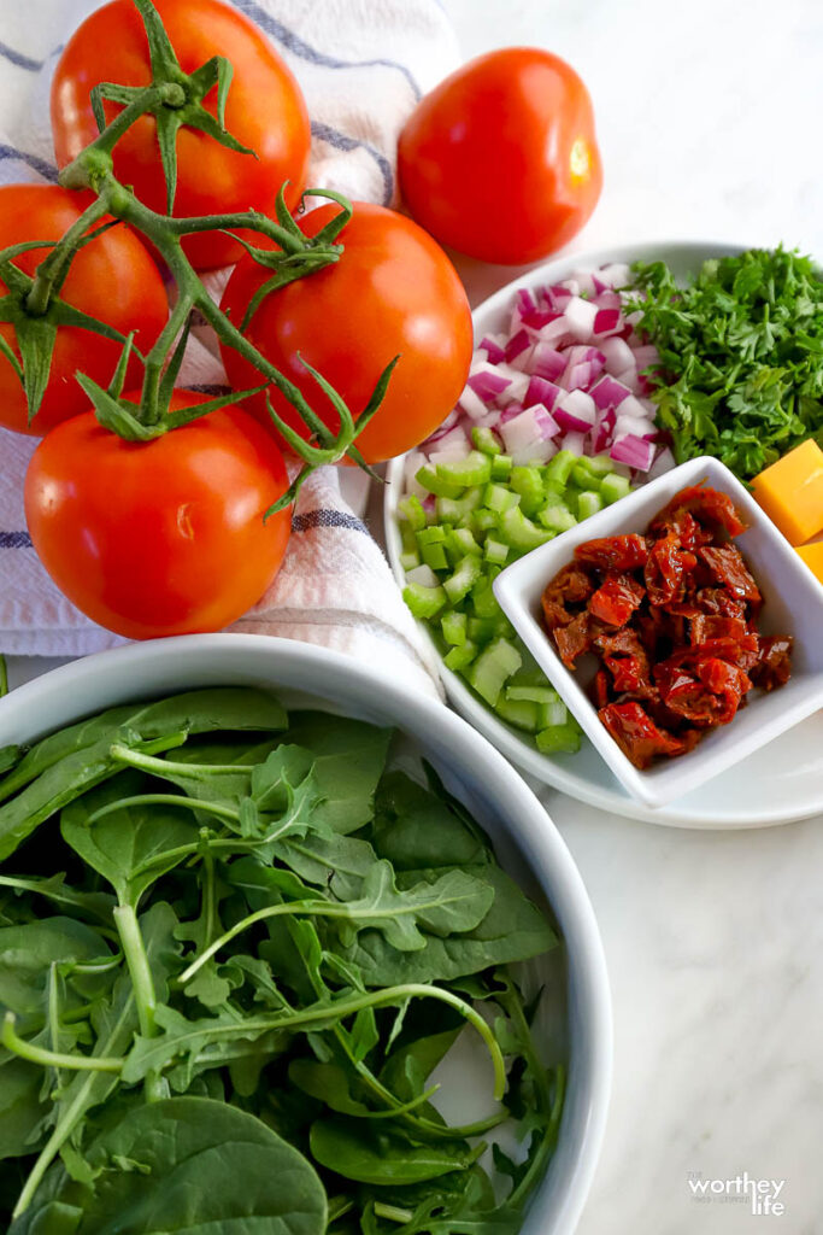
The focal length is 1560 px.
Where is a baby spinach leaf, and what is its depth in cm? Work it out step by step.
Pixel: (462, 949)
Edge pixels: (351, 960), (544, 915)
Size in the image = √((544 − 351)² + (960 − 915)²) = 198 px
Physical size ≈ 5.2 cm
Depth = focal length × physical size / size in the image = 1560 × 5.2 / 198 = 41.0 cm
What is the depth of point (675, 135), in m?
0.576
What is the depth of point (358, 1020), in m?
0.391
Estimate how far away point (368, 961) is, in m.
0.403
